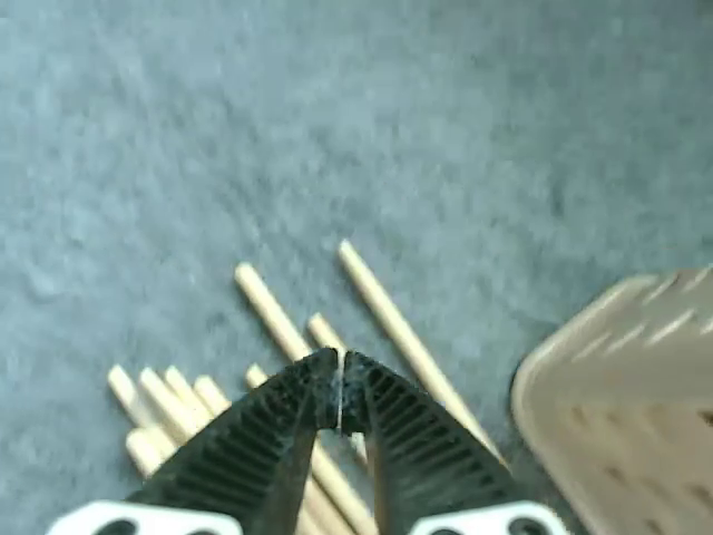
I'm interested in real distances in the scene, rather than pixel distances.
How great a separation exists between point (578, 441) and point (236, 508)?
0.337ft

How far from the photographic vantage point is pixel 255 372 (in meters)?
0.152

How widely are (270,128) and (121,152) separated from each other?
0.048 meters

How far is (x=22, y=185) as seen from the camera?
0.158 meters

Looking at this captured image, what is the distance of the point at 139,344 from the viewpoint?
0.152 metres

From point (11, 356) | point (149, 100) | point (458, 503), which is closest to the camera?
point (458, 503)

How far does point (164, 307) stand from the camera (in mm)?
155

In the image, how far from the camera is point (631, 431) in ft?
0.375

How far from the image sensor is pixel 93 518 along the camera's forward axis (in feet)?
0.222

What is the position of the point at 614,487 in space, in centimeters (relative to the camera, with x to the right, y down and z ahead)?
(6.6, 6.0, 13.7)

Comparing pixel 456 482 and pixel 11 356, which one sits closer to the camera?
pixel 456 482

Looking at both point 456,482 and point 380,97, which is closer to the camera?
point 456,482

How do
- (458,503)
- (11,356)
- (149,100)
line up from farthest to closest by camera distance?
1. (149,100)
2. (11,356)
3. (458,503)

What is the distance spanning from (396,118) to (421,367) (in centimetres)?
8.7

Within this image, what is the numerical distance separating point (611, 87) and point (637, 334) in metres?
0.113

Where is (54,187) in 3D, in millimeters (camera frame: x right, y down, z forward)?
(-100, -25, 159)

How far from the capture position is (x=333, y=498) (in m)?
0.147

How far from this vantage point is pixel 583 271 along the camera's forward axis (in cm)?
17.4

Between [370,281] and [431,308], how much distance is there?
2.3 centimetres

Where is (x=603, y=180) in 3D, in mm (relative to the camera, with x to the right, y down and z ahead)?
(84, -32, 182)

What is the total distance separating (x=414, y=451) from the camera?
0.303 feet

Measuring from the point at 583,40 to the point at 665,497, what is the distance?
0.161 m

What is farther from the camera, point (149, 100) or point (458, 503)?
point (149, 100)
